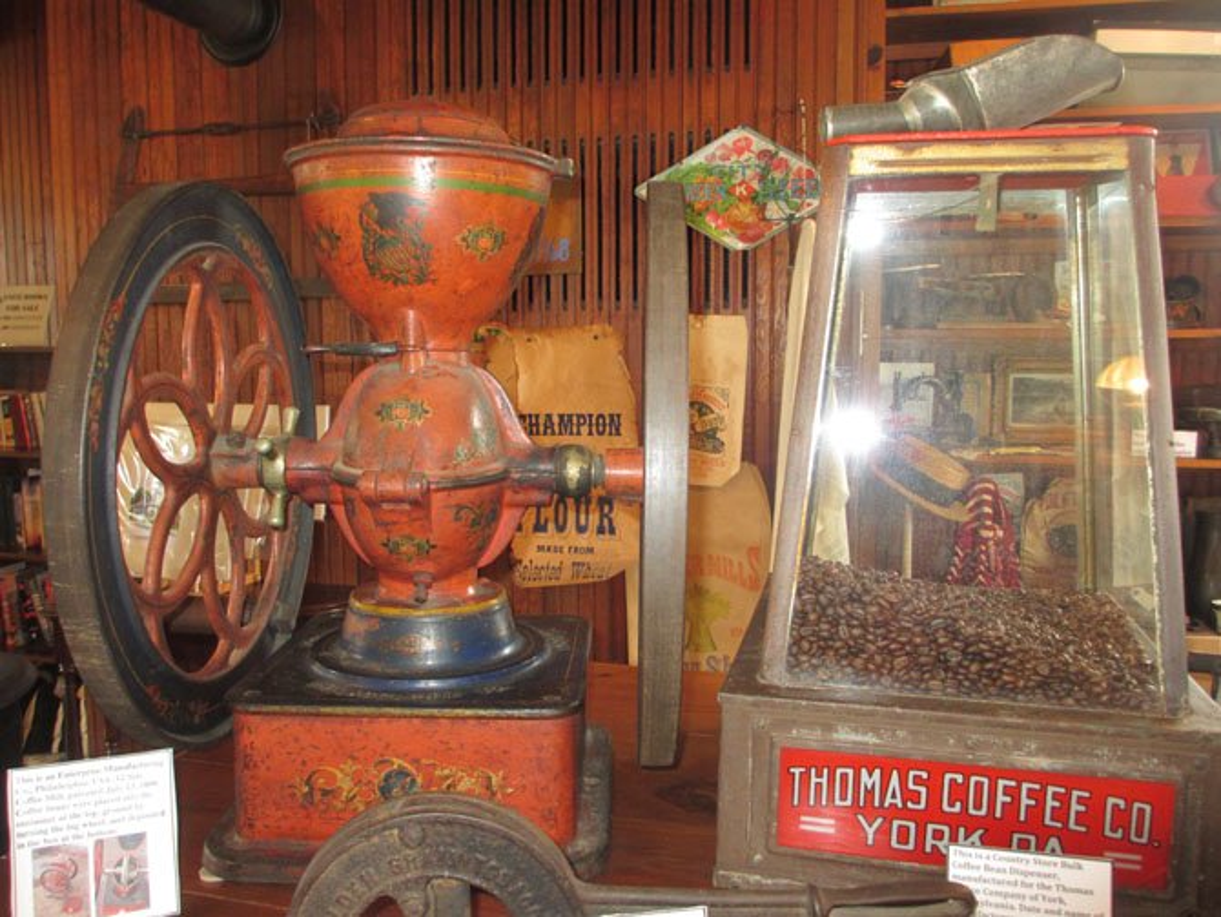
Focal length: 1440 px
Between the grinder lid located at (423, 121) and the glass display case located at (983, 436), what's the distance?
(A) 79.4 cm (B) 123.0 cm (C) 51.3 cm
(C)
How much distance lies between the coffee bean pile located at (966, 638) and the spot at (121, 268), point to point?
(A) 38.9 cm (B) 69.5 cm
(B)
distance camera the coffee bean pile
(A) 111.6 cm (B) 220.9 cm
(A)
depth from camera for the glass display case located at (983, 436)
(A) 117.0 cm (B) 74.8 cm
(A)
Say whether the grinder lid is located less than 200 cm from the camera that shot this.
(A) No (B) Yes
(B)
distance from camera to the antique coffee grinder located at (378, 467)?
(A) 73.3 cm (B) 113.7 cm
(B)
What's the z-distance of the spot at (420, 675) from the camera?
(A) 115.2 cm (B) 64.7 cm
(A)
